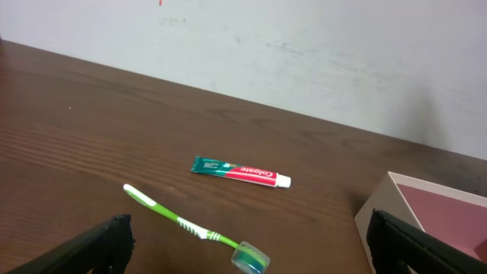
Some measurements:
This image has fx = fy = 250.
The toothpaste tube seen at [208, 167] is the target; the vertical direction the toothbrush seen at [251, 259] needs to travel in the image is up.
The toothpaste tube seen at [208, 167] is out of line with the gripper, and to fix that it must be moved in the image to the right.
